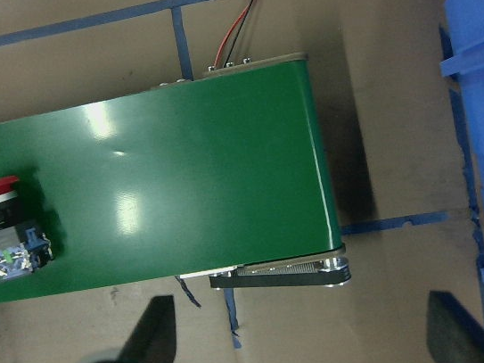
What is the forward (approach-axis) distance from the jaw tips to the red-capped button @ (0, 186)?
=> Roughly 17.2 centimeters ahead of the tips.
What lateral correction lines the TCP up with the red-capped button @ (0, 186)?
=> 22.7 centimeters left or so.
